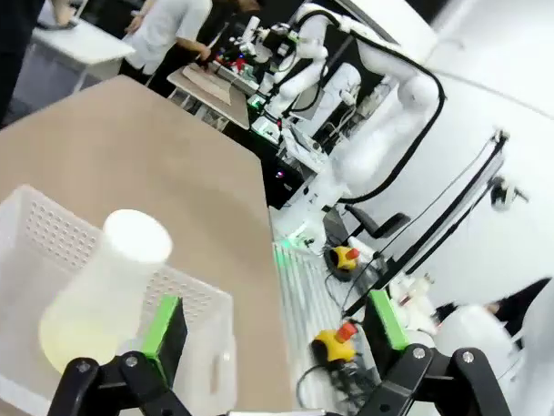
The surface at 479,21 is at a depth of 365.5 centimeters.
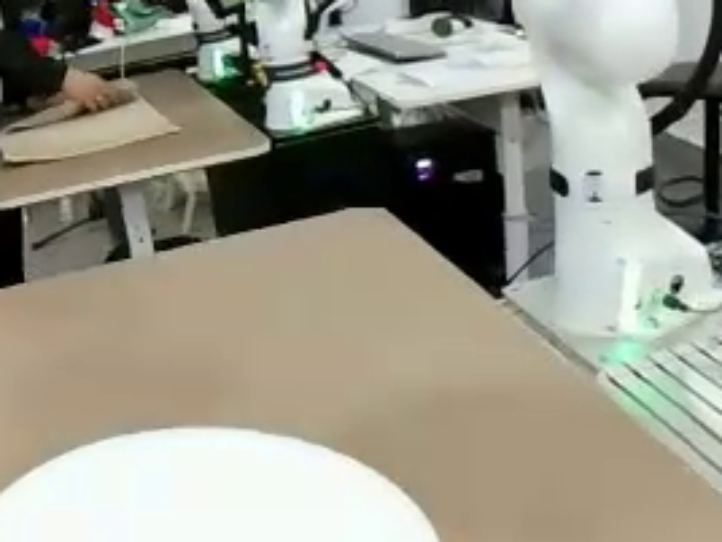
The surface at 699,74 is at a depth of 98.8 centimeters.
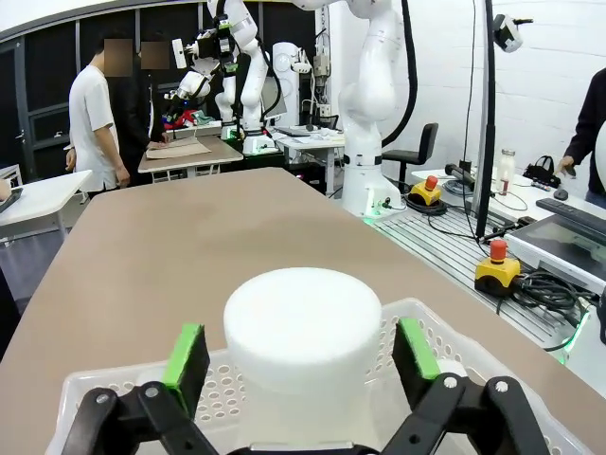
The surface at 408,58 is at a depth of 80.3 centimeters.
